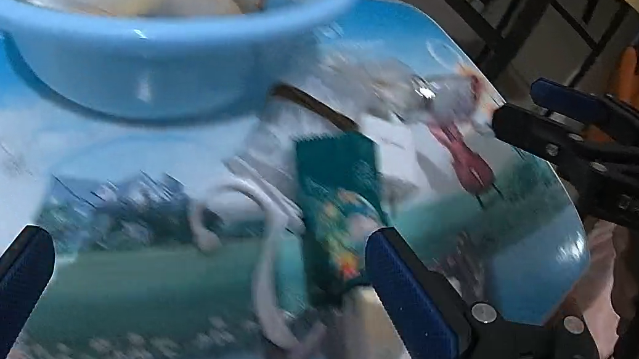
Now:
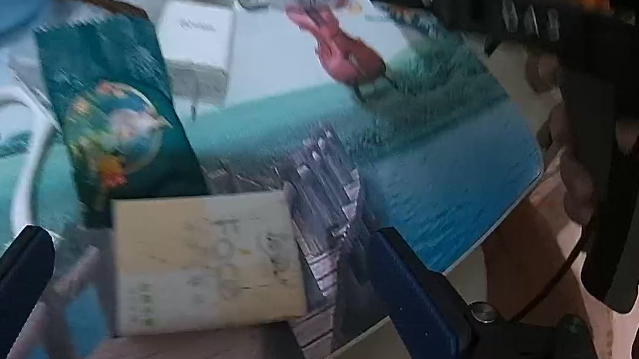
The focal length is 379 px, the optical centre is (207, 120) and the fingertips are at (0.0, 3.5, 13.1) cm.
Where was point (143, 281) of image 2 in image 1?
[388, 349]
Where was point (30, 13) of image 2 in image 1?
[232, 101]
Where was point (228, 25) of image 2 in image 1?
[412, 145]
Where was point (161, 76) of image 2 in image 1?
[376, 186]
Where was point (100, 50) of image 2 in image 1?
[338, 161]
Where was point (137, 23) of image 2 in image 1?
[363, 141]
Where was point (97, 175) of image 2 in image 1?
[340, 268]
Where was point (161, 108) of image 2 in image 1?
[378, 213]
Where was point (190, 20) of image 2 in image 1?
[386, 137]
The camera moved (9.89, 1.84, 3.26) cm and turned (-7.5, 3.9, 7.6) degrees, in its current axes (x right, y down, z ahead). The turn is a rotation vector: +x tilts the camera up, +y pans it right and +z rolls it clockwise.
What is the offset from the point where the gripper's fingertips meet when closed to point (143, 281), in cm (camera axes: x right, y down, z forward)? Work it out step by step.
In image 1: (388, 349)
Lens distortion: too large to triangulate
Depth by eye: about 11.1 cm
Right of the camera: about -2.0 cm
Down from the camera: about 5.1 cm
From the fingertips = (right, down, depth) - fingertips = (-2.0, 5.1, 11.1) - (0.0, 3.5, 13.1) = (-2.0, 1.6, -2.0) cm
Between the fingers? maybe
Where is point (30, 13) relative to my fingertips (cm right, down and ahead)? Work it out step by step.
In image 1: (232, 101)
Lens distortion: too large to triangulate
Depth by eye: about 19.3 cm
Right of the camera: about -10.1 cm
Down from the camera: about -6.1 cm
From the fingertips = (right, down, depth) - fingertips = (-10.1, -6.1, 19.3) - (0.0, 3.5, 13.1) = (-10.1, -9.6, 6.2) cm
Between the fingers? no
